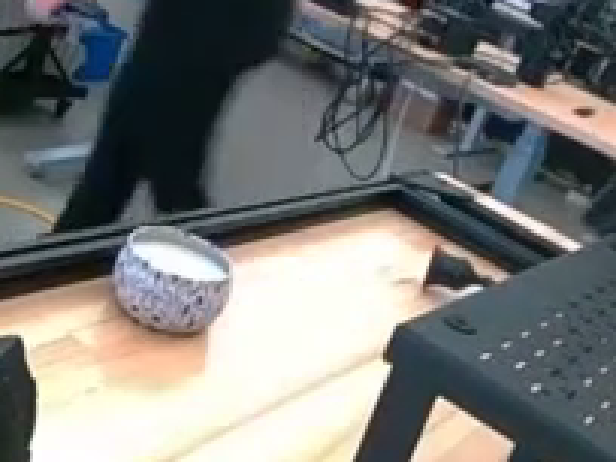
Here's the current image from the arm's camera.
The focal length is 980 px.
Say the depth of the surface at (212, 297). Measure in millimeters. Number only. 512
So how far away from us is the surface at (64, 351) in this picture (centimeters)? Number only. 45.9
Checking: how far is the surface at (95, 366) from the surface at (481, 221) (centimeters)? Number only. 48.3
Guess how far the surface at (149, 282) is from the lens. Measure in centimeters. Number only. 49.8
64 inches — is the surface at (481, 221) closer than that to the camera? Yes
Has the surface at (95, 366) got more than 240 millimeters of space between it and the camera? Yes
